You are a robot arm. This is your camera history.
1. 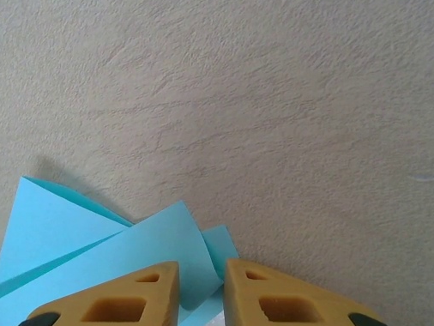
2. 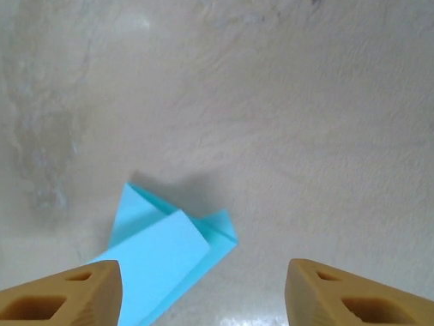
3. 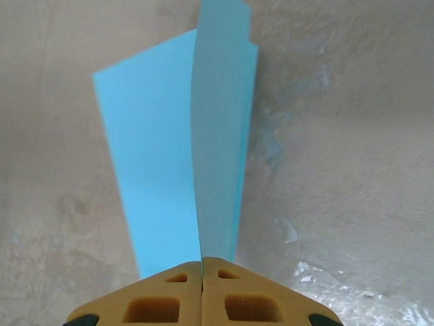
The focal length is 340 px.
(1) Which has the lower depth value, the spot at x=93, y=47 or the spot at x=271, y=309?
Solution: spot at x=271, y=309
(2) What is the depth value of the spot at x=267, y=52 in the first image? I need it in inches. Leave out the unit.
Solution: 3.1
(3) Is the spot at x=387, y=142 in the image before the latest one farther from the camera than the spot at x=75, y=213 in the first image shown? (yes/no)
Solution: Yes
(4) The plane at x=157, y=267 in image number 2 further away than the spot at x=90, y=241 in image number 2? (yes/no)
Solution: No
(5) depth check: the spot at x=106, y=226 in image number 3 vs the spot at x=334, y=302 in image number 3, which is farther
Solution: spot at x=106, y=226 in image number 3
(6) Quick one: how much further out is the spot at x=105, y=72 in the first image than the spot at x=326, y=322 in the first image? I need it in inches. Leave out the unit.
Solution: 1.2
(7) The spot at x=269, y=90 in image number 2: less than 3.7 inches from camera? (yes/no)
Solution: No
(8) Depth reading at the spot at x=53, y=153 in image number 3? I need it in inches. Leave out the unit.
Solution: 9.3
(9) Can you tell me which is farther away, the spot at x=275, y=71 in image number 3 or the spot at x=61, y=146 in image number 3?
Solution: spot at x=61, y=146 in image number 3
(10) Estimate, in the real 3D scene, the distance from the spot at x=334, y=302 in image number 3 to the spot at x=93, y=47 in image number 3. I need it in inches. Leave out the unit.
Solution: 7.9
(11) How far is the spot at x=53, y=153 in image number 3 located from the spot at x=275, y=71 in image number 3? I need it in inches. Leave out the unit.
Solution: 6.5
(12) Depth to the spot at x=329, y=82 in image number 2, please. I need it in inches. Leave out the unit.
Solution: 6.0
